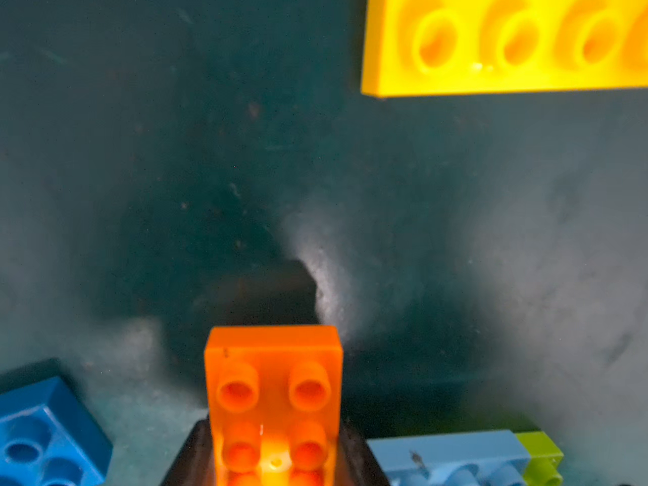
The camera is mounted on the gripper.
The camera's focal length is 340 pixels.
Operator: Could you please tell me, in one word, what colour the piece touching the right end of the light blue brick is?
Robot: Green
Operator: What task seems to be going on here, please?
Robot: The gripper seems to be picking up or holding an orange toy brick.
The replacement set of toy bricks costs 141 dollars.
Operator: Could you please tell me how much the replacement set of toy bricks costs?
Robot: The replacement set costs 141 dollars.
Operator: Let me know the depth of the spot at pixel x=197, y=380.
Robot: 9.3 cm
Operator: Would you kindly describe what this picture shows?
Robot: Several colourful toy building bricks, in yellow, orange, blue, light blue and green, are seen from above on a dark, scuffed surface, with the orange one between the gripper's dark fingers.
